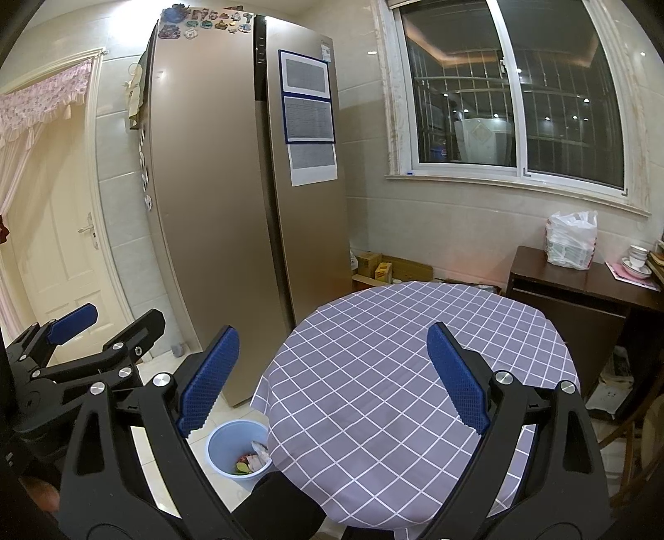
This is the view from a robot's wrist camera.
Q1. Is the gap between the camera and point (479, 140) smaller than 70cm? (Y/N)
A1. N

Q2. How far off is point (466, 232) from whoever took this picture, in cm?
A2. 127.0

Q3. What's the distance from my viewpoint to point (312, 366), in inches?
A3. 15.9

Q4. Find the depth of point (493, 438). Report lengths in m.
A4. 0.046

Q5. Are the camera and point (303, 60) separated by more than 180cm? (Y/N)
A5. N

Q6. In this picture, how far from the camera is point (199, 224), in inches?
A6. 31.5

